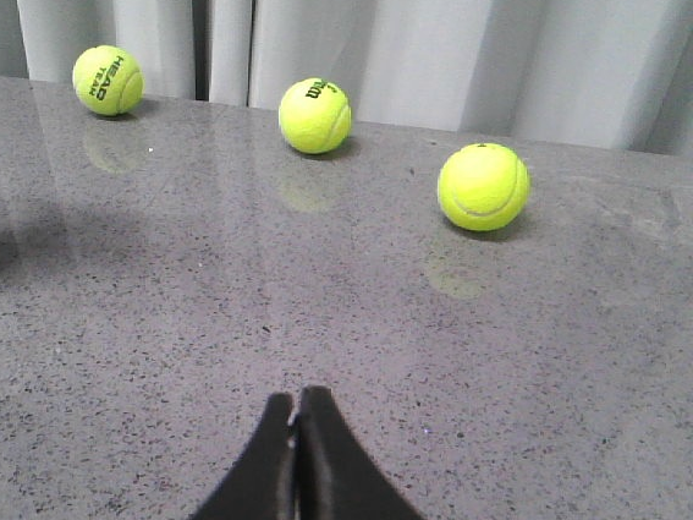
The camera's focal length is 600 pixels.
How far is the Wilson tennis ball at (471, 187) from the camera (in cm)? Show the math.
Physical size ~ 6.6 cm
Opposite edges: (438, 187), (529, 187)
Apparent size = 529 - 438 = 91 px
Depth = focal length * physical size / apparent size = 600 * 6.6 / 91 = 43.5 cm
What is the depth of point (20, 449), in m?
0.284
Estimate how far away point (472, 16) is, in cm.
59.1
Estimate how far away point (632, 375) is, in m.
0.354
